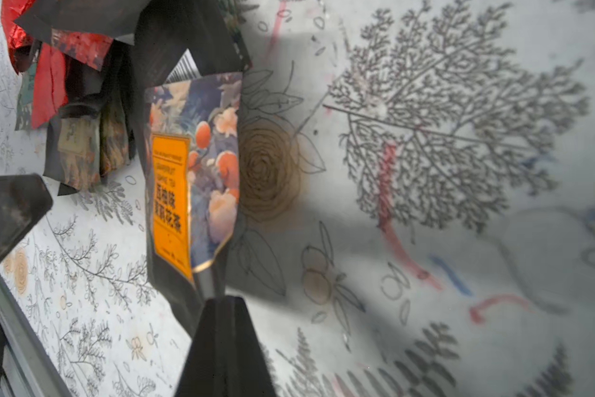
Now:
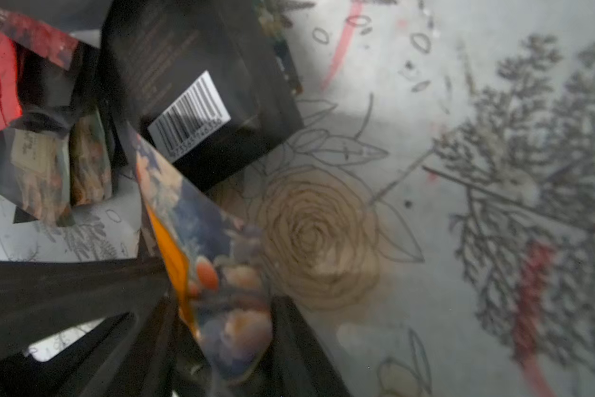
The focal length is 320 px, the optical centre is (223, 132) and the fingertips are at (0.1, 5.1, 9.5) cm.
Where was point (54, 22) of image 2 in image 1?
[103, 32]
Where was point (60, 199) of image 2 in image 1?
[92, 169]
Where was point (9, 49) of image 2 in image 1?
[60, 57]
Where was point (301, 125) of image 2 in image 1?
[252, 89]
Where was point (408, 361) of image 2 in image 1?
[319, 245]
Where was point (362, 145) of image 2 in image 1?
[288, 96]
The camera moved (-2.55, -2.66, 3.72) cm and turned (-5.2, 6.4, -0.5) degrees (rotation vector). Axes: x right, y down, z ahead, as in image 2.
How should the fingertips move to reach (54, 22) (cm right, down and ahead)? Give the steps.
In image 1: (103, 32)
Lens distortion: small, but non-square pixels can throw off triangulation
Depth by eye ≈ 9.8 cm
Right of the camera ≈ -5.2 cm
Down from the camera ≈ -3.2 cm
From the fingertips = (right, down, depth) − fingertips = (-5.2, -3.2, 9.8) − (0.1, 5.1, 9.5) = (-5.3, -8.3, 0.3) cm
Between the fingers? no
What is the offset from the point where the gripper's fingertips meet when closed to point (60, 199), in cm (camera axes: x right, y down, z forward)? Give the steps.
In image 1: (92, 169)
Lens distortion: small
Without the rotation = (92, 169) rotated by (5.2, -6.4, 0.5) degrees = (49, 140)
Shift in y = 140 − 199 = -59 px
Pixels from centre = 140 − 132 = 8 px
Depth = (focal length × move down − pixels from centre × move ahead) ÷ shift = (320 × (-2.66) − 8 × 3.72) ÷ (-59) = (-851.2 − 29.76) ÷ (-59) = -880.96 ÷ (-59) = 14.9 cm
Right of the camera ≈ -7.6 cm
Down from the camera ≈ 2.9 cm
From the fingertips = (right, down, depth) − fingertips = (-7.6, 2.9, 14.9) − (0.1, 5.1, 9.5) = (-7.7, -2.2, 5.4) cm
Between the fingers? no
